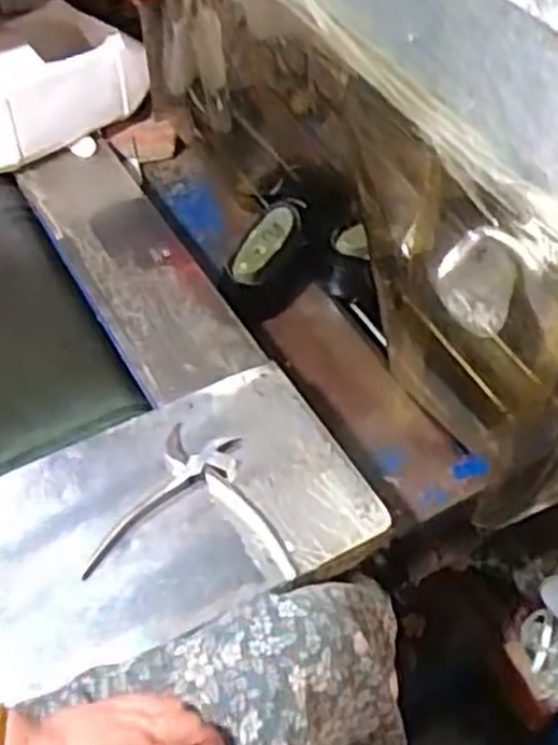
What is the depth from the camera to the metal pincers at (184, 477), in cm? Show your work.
Edge pixels: (80, 576), (296, 576)
Physical size parallel to the image plane ≈ 20.1 cm
Size in the image = 296 − 80 = 216 px
Focal length ≈ 840 px
Depth = focal length × physical size / size in the image = 840 × 20.1 / 216 = 78.2 cm
